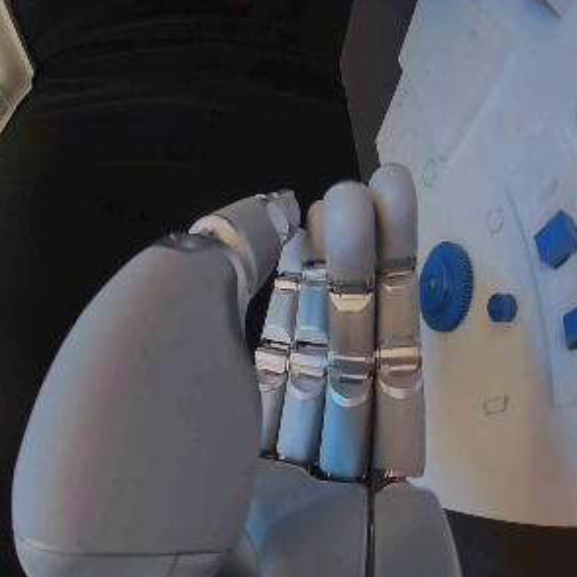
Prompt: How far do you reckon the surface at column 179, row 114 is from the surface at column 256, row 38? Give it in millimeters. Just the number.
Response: 457

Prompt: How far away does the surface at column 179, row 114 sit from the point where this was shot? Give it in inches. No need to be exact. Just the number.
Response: 34

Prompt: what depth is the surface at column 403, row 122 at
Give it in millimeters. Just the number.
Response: 303

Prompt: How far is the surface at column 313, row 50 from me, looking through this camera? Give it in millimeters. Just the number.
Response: 972

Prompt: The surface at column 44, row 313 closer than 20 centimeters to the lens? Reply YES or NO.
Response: NO

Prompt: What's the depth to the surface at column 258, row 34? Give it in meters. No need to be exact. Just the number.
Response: 0.95

